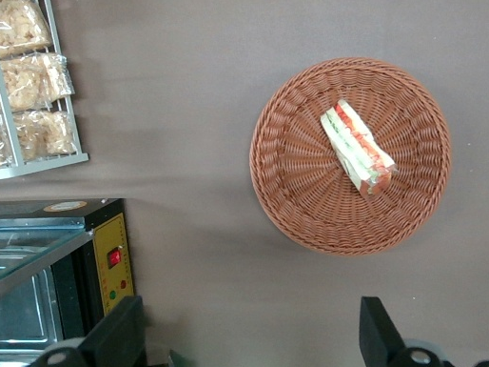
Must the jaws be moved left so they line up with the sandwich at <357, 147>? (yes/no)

No.

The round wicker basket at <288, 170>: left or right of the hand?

Right for the round wicker basket at <288, 170>.

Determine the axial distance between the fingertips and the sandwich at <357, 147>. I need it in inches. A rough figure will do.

14 inches along the approach axis.

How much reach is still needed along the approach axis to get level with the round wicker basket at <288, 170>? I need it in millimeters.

440 millimeters from the fingertips.

